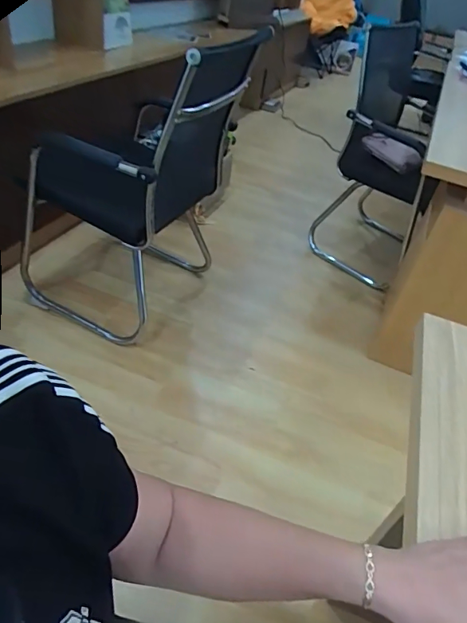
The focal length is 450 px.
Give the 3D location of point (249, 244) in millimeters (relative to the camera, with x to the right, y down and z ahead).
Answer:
(74, -316, 2162)

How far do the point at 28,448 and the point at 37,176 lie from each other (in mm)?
1169

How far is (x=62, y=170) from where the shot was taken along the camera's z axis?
45.79 inches

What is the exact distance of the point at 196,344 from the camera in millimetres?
1575

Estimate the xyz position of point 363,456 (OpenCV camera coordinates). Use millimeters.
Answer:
(382, 429, 1342)

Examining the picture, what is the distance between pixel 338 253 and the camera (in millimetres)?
2118

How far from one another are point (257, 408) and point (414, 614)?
106.1 centimetres

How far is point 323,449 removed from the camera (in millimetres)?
1338

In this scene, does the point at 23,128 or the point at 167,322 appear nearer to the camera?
the point at 23,128

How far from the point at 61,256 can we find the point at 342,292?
1.18 m

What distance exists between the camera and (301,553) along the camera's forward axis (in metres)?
0.38

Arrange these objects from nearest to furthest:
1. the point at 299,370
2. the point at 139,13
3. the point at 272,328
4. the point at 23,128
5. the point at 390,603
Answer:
the point at 390,603 → the point at 23,128 → the point at 299,370 → the point at 272,328 → the point at 139,13

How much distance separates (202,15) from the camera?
2363 mm

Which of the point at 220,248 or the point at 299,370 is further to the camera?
the point at 220,248

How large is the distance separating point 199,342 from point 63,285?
554mm

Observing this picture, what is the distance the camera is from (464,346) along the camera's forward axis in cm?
63.1

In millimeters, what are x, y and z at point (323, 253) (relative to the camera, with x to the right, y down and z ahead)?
(416, -268, 2108)

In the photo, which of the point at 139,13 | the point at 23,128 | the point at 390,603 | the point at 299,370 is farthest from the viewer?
the point at 139,13

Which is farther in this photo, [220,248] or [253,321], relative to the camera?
[220,248]

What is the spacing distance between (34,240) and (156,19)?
1.24 m

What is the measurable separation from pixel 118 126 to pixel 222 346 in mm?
825

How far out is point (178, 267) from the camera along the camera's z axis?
186.4 cm

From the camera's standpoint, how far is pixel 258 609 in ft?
3.35
